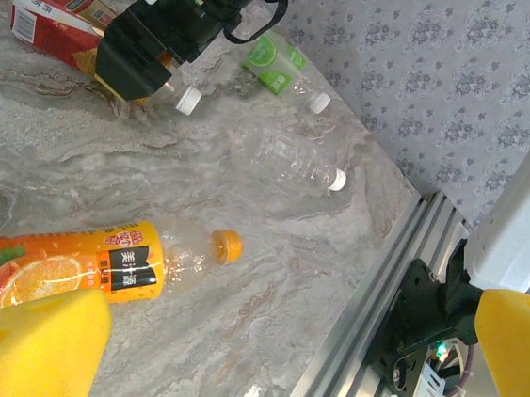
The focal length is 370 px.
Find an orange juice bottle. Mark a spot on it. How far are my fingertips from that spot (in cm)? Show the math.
Where the fingertips would meet: at (292, 310), depth ~ 9.3 cm
Orange juice bottle: at (135, 260), depth ~ 26.2 cm
Forward = object depth - fingertip depth = 26.2 - 9.3 = 16.9 cm
Right of the fingertips ~ -11.0 cm
Down from the fingertips ~ 2.8 cm
Total distance = sqrt(forward**2 + right**2 + down**2) = sqrt(16.9**2 + (-11.0)**2 + 2.8**2) = 20.4 cm
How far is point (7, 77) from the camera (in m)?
0.335
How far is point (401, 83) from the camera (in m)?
0.682
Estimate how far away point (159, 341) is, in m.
0.300
